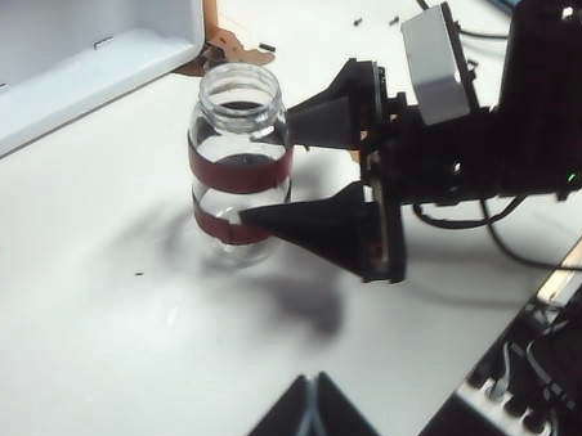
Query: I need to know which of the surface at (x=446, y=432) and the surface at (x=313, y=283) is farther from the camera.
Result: surface at (x=446, y=432)
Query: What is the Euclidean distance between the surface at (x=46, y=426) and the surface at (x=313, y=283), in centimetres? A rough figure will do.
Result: 18
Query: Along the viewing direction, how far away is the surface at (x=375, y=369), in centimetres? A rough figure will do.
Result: 36
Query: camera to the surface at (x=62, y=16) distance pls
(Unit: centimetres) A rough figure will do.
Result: 48
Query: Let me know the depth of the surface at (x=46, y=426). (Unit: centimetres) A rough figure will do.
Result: 33
